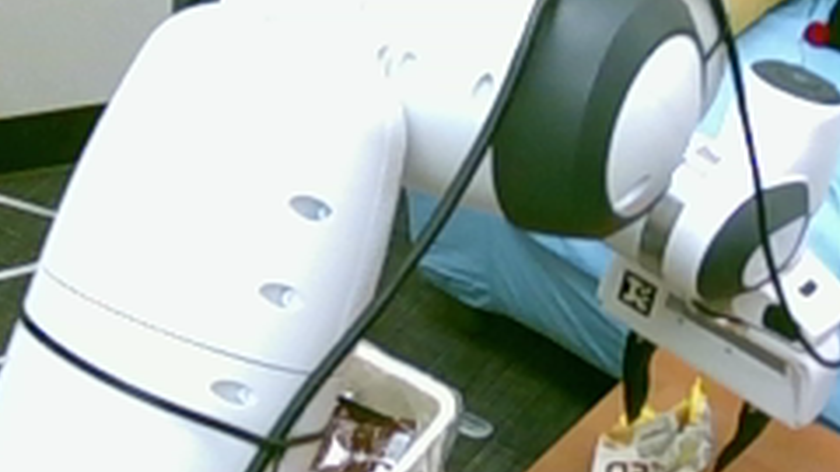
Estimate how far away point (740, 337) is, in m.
1.023
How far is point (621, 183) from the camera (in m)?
0.485
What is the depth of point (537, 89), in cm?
46.5
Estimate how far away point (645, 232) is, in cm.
87.6
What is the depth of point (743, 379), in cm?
103.6
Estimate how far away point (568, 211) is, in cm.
48.7
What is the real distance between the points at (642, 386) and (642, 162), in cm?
64.0
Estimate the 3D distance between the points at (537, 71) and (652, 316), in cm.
60.9
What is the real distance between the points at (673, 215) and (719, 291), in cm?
6.0
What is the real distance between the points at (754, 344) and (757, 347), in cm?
0.4
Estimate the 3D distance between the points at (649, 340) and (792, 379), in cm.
13.5
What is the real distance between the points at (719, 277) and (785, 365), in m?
0.164
